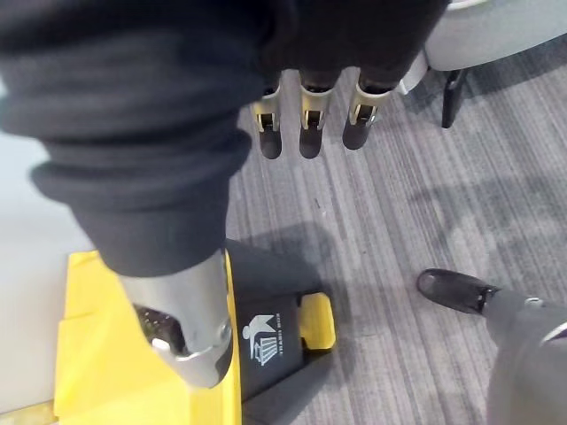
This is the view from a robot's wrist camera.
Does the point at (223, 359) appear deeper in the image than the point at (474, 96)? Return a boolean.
False
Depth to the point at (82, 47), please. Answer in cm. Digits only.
3.3
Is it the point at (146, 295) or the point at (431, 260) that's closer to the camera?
point at (146, 295)
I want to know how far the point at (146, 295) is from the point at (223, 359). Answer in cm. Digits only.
5.1
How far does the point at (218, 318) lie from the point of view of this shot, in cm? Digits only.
8.7
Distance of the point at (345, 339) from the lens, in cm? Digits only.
59.5
